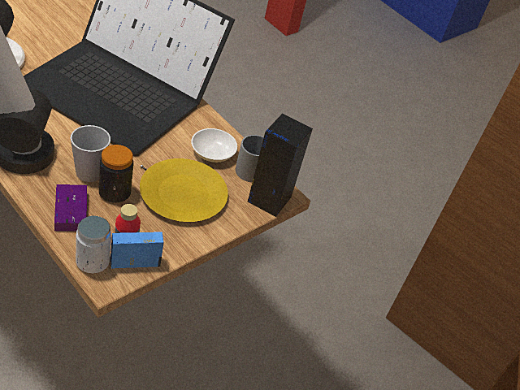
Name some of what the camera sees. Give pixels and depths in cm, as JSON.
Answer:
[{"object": "box", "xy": [279, 164], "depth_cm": 147.0}, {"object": "bowl", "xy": [214, 145], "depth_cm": 167.7}]

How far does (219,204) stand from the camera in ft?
5.048

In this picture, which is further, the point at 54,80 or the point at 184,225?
the point at 54,80

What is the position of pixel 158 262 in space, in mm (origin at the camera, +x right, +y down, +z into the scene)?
(-192, 128, 1403)

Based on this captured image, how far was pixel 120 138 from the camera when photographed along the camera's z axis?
1.623 metres

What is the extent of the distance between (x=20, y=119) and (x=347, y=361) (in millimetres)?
1213

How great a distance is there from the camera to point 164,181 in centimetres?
156.7

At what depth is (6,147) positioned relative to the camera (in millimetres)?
1470

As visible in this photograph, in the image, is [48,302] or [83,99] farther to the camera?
[48,302]

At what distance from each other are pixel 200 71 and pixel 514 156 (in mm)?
763

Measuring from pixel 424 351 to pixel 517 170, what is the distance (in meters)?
0.733

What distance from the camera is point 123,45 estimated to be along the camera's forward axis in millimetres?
1801

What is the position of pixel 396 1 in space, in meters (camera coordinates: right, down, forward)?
(0.667, -0.944, 3.626)

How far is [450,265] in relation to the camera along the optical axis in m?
2.032

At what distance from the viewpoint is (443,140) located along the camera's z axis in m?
2.999

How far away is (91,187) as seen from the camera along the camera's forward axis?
152.3 centimetres

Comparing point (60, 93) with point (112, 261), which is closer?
point (112, 261)

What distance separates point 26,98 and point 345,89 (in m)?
1.890
